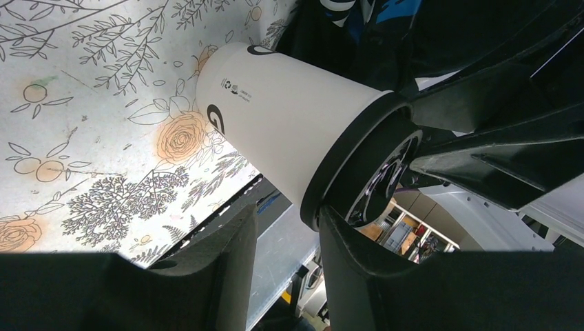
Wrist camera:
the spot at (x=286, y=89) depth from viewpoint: 15.5 centimeters
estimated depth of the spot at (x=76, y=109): 14.2 centimeters
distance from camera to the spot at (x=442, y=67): 31.1 centimeters
